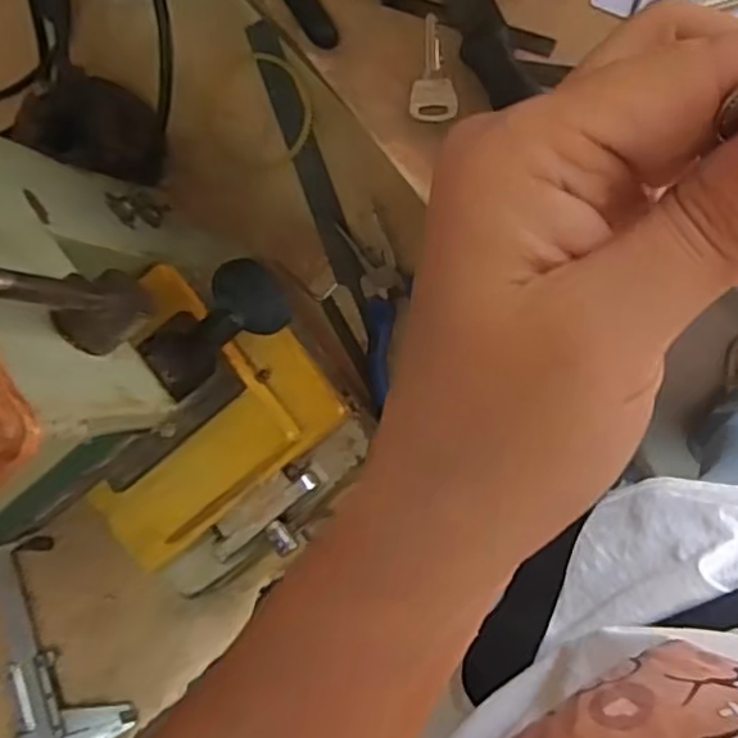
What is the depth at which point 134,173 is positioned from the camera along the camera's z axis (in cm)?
56.6

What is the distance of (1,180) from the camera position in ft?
1.322

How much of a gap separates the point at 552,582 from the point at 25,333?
266 mm

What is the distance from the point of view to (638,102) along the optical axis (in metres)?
0.107

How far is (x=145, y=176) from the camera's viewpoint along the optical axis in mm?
572

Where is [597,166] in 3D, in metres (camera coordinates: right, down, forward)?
(0.038, -0.033, 0.112)

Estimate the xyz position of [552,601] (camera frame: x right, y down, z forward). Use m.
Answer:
(0.098, 0.118, 0.369)

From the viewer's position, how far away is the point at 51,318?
1.159ft

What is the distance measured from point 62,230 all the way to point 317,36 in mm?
166

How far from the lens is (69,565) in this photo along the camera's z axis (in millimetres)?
595

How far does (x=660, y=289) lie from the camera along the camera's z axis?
10.8 cm

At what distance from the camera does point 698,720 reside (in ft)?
0.707

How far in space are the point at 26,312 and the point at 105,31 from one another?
0.355 m

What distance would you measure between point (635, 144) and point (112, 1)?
0.593 m

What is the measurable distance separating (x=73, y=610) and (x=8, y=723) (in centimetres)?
9.0

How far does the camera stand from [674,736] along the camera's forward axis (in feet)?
0.693

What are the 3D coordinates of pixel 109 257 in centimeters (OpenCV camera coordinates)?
(-13.5, -6.5, 45.6)
